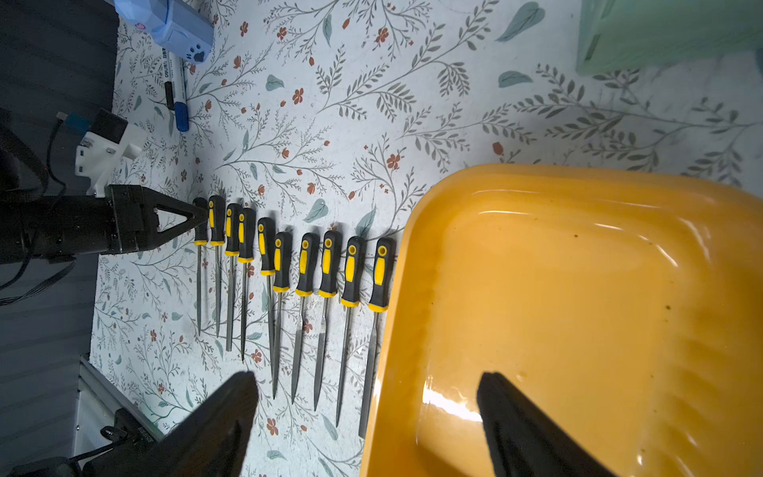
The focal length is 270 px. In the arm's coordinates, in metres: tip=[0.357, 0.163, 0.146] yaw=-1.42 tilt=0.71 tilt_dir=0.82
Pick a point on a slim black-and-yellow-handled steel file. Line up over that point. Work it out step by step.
Slim black-and-yellow-handled steel file: pixel (385, 244)
Going straight down, the gripper lands at: (450, 313)
Gap right in the picture ≈ -0.053 m
Gap up in the picture ≈ 0.052 m
Picture right, in the arm's axes = (cos(yaw), sin(yaw)) = (cos(-1.42), sin(-1.42)) = (0.150, -0.989)
Picture up, in the arm's axes = (-sin(yaw), cos(yaw)) = (0.989, 0.150)
Move = gap right × picture right + gap up × picture up = -0.053 × (0.150, -0.989) + 0.052 × (0.989, 0.150) = (0.043, 0.060) m
New position = tip + move = (0.357, 0.163) + (0.043, 0.060) = (0.400, 0.223) m
Length of the move = √(0.043² + 0.060²) = 0.074 m
Lined up already (within 0.02 m)? 0.074 ≥ 0.02, so no
